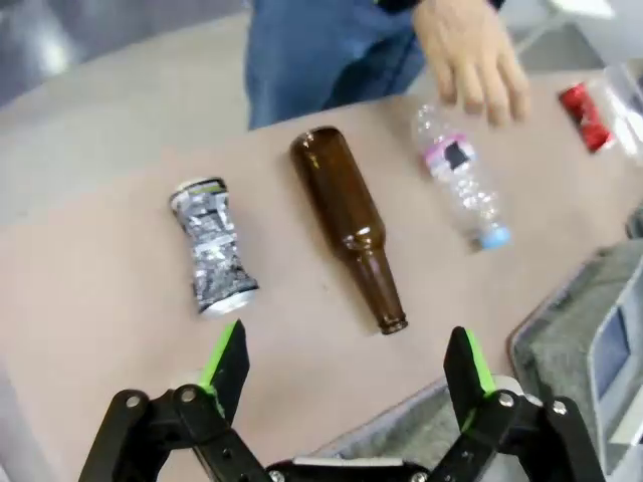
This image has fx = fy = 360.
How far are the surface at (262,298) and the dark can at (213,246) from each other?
Approx. 69 millimeters
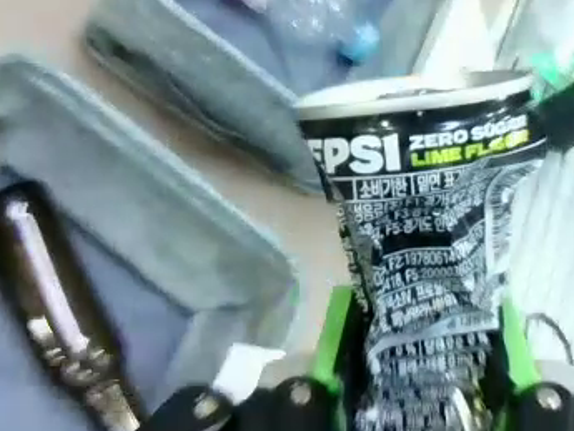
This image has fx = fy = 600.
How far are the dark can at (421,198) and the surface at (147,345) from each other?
Approx. 301 millimeters
